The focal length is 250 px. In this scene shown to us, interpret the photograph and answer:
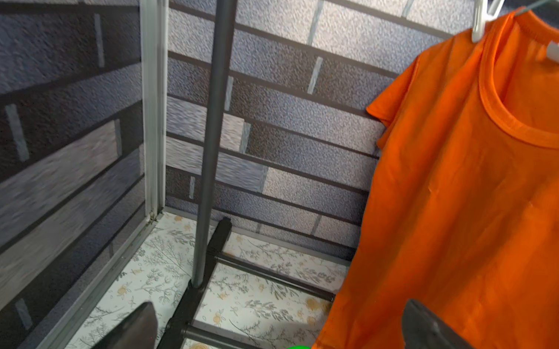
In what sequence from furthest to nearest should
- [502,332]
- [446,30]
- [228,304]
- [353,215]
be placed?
[353,215]
[228,304]
[446,30]
[502,332]

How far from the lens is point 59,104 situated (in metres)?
0.340

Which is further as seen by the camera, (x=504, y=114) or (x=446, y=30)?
(x=446, y=30)

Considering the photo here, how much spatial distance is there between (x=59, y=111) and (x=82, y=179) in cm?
12.4

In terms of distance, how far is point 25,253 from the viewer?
35.4cm

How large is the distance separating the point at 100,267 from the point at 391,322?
1.942 feet

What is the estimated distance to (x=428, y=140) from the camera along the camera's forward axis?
37.4 cm

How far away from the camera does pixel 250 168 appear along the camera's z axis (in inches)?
24.89

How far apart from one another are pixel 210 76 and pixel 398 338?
391mm

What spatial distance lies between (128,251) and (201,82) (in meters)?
0.400

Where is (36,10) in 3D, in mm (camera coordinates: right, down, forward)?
(-276, -175, 277)

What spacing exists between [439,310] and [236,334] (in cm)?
36.6

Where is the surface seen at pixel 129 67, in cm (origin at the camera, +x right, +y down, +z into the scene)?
(-28.2, -18.9, 46.2)

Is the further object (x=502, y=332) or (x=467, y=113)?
(x=467, y=113)

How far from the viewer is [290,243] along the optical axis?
0.743 metres

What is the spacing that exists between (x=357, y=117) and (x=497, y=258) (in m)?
0.359

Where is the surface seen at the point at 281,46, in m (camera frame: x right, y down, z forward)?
(0.005, -0.237, 0.487)

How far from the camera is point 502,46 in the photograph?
0.947 feet

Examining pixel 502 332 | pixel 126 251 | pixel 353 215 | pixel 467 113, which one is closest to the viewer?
pixel 502 332

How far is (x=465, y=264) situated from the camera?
0.917 ft

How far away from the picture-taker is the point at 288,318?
540mm

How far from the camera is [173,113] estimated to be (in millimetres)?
580

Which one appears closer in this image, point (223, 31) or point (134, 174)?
point (223, 31)
